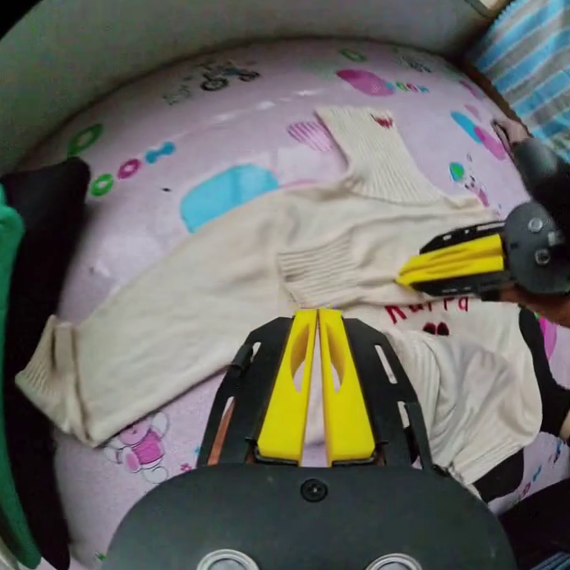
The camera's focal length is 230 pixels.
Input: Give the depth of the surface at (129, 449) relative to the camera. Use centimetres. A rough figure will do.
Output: approximately 18 cm
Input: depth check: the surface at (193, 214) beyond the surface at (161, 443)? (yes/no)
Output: yes
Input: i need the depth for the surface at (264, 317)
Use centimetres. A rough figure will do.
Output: approximately 22 cm
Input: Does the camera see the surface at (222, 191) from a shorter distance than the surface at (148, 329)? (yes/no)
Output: no
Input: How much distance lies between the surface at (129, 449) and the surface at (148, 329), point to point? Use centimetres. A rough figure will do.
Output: approximately 14 cm
